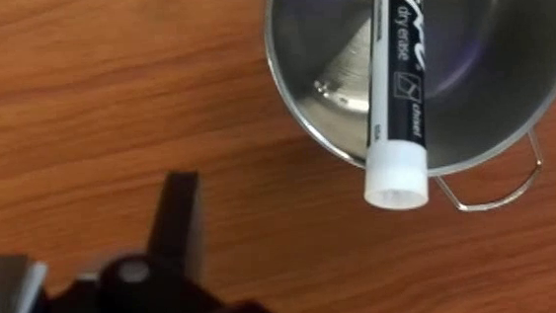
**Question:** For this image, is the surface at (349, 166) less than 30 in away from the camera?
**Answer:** Yes

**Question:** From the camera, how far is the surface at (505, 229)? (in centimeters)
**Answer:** Approximately 32.1 cm

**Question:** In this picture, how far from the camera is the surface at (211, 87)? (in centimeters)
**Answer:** Approximately 29.4 cm

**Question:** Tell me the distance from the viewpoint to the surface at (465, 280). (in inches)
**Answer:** Approximately 12.9 in

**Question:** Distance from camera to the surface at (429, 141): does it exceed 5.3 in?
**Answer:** Yes

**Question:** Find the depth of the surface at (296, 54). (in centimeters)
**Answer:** Approximately 27.9 cm

